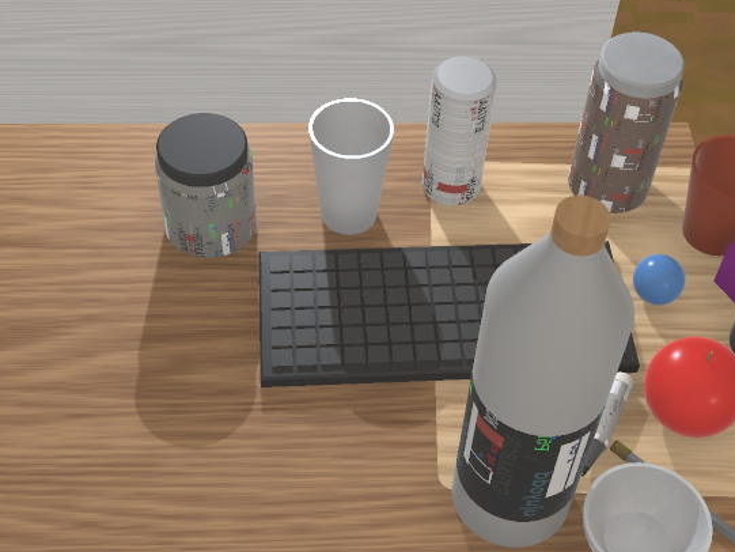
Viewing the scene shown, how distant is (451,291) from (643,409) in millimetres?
180

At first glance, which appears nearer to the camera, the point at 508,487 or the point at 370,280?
the point at 508,487

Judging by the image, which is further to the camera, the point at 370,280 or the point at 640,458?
the point at 370,280

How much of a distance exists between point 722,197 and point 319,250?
13.16 inches

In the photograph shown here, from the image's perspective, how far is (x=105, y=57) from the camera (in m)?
1.466

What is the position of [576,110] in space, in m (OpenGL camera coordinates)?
(0.277, 0.219, -1.565)

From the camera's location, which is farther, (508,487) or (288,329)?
(288,329)

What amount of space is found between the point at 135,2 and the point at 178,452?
0.696 m

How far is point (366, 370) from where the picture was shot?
36.45 inches

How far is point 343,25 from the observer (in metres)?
1.439

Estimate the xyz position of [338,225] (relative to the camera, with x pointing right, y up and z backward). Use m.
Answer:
(-0.025, 0.044, -1.021)

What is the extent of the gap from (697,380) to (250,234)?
39.0 centimetres

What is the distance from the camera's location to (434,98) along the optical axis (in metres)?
0.972

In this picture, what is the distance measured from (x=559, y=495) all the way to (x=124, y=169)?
1.659 feet

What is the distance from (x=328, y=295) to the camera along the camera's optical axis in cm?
96.7

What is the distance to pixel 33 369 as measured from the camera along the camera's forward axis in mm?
935

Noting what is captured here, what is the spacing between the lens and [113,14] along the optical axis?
4.639ft

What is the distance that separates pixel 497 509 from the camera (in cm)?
81.3

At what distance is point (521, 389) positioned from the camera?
0.699 metres

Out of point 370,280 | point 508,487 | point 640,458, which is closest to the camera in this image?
point 508,487

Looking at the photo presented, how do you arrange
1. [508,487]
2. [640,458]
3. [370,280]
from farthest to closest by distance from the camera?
1. [370,280]
2. [640,458]
3. [508,487]

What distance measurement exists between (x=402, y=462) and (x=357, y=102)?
30.2cm

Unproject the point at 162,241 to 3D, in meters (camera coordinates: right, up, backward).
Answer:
(-0.177, 0.030, -1.020)
